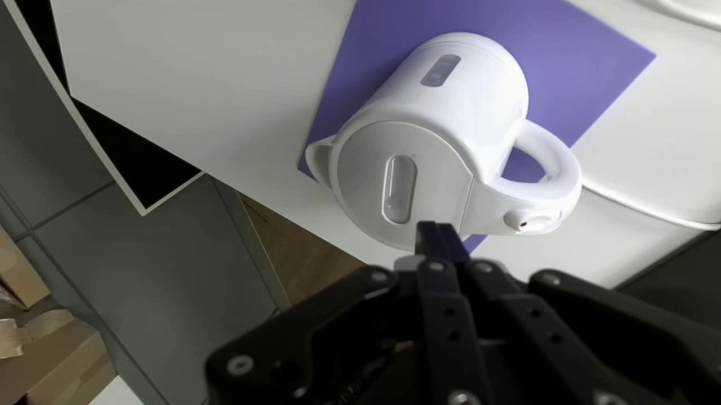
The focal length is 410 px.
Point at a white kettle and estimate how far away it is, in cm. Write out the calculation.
Position in the image: (409, 165)
Opposite edges: (384, 82), (513, 234)
Apparent size = sqrt((513 - 384)^2 + (234 - 82)^2) = 199 px
Actual size ≈ 14.7 cm
Depth = focal length * actual size / apparent size = 410 * 14.7 / 199 = 30.3 cm
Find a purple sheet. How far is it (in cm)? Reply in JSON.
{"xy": [582, 62], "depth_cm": 36.9}
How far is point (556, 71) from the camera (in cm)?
38.0
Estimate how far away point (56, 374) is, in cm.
113.8
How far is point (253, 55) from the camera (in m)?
0.509
